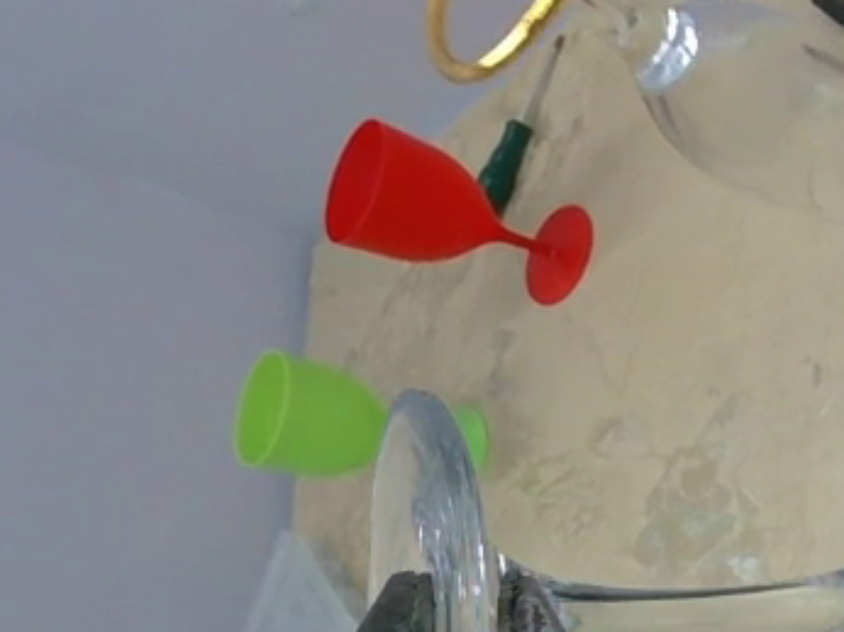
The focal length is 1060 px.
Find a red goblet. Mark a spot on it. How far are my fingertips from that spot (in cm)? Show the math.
Where the fingertips would meet: pixel (472, 602), depth: about 14.8 cm
Red goblet: pixel (411, 211), depth: about 66.6 cm
Forward = object depth - fingertip depth = 66.6 - 14.8 = 51.8 cm
Right of the fingertips: about -4.5 cm
Down from the fingertips: about -15.4 cm
Distance = sqrt(forward^2 + right^2 + down^2) = sqrt(51.8^2 + (-4.5)^2 + (-15.4)^2) = 54.2 cm
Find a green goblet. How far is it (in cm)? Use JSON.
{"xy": [311, 413], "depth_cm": 70.5}
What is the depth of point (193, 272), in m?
1.084
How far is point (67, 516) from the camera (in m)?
0.939
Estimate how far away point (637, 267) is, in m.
0.690
